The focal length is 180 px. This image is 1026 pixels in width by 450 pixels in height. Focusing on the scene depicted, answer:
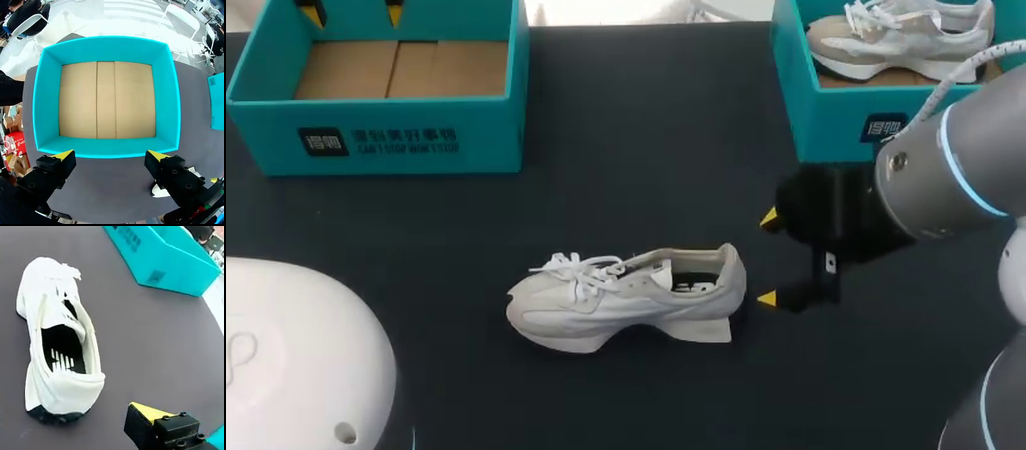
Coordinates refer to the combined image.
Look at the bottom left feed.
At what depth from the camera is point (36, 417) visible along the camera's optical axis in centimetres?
21.3

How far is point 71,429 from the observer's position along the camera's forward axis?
226mm

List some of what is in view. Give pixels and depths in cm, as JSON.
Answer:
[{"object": "shoe", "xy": [58, 339], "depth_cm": 24.2}]

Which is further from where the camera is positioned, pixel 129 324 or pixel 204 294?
pixel 204 294

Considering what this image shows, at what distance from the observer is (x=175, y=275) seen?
47.5cm

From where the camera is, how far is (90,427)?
23.9 cm

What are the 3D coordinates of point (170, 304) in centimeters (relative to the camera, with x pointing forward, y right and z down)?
(49.1, 17.1, -9.1)

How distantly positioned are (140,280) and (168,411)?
0.33m

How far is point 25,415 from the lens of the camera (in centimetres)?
20.8

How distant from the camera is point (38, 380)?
0.17 m

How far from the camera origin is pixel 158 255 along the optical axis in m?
0.40

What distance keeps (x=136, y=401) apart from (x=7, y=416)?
0.667 feet

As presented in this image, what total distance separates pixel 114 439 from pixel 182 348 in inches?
10.53

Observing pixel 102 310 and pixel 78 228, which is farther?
pixel 78 228

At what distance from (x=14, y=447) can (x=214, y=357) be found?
0.51 m

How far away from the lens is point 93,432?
0.24 metres

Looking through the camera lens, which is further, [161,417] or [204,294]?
[204,294]

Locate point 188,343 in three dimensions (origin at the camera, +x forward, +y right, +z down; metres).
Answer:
(0.435, 0.197, 0.013)
